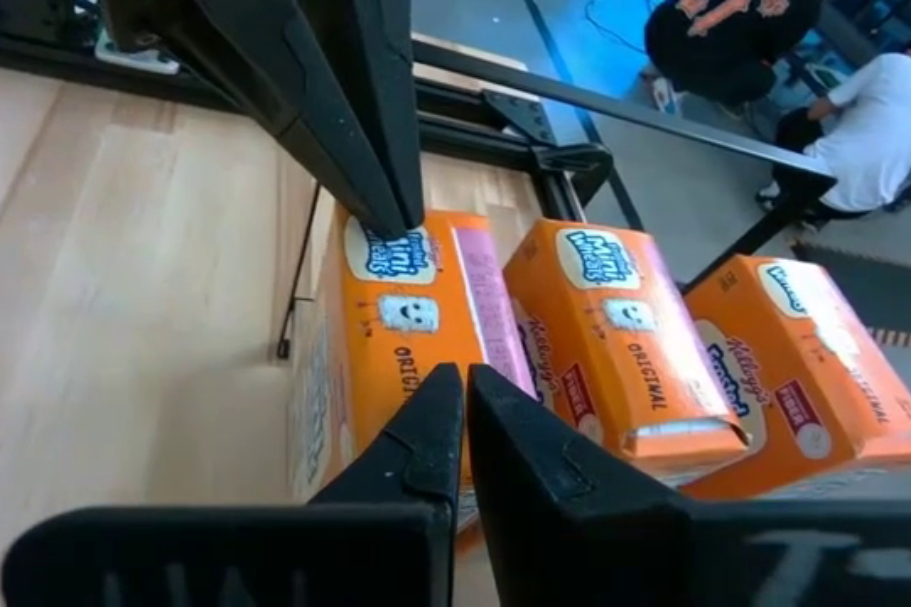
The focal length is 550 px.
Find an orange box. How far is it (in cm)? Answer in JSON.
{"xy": [621, 373], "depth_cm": 13.0}
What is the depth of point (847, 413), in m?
0.153
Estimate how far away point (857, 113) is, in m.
1.937
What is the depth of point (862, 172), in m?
1.912
